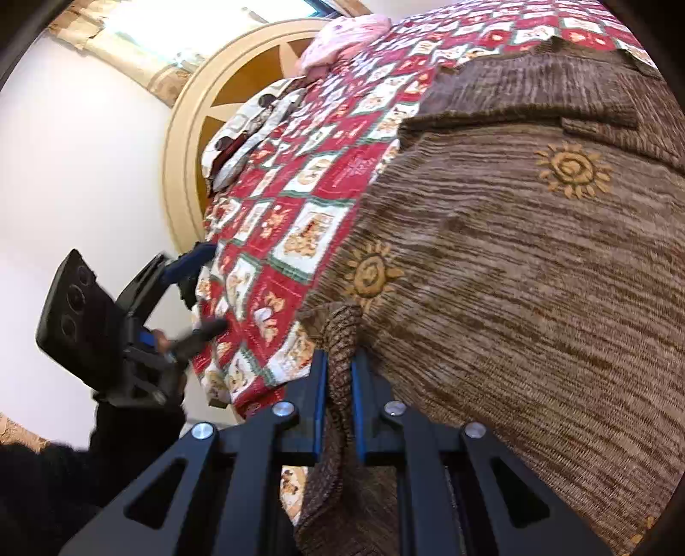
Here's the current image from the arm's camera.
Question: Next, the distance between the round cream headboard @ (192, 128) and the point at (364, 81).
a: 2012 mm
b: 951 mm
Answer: b

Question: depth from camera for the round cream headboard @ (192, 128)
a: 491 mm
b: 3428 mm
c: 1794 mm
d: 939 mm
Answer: d

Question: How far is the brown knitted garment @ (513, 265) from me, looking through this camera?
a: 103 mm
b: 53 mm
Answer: a

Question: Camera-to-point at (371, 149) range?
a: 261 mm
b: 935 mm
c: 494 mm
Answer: a

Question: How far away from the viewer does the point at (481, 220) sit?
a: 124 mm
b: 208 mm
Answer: a

